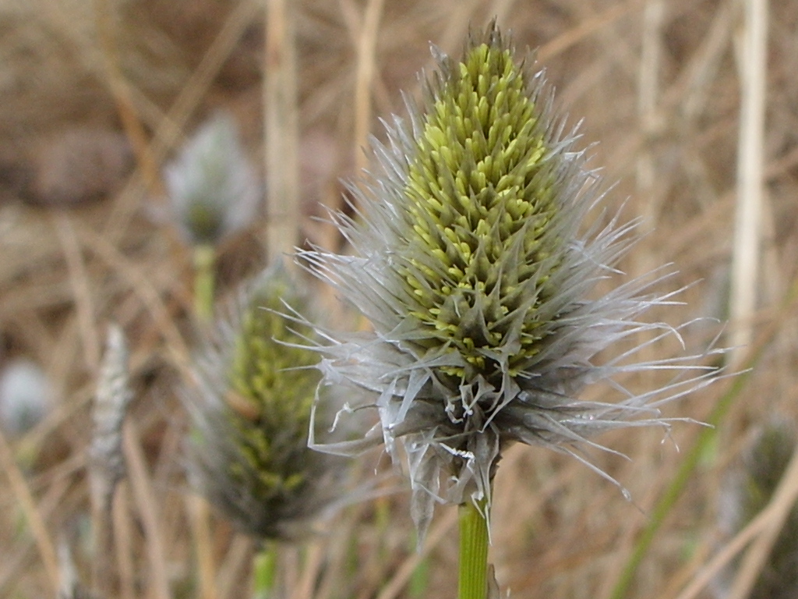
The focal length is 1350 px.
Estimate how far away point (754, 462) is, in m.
0.111
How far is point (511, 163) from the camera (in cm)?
7.2
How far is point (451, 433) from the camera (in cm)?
7.4
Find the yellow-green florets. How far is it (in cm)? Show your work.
Position in the image: (485, 284)
Endpoints: (476, 36), (489, 503)
Size in the image = √((489 − 476)² + (503 − 36)²) = 467 px
Physical size ≈ 2.5 cm
Depth = focal length × physical size / size in the image = 1350 × 2.5 / 467 = 7.2 cm
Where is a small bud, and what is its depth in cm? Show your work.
Position in the image: (260, 416)
Endpoints: (255, 281), (265, 536)
Size in the image = √((265 − 255)² + (536 − 281)²) = 255 px
Physical size ≈ 1.9 cm
Depth = focal length × physical size / size in the image = 1350 × 1.9 / 255 = 10.1 cm
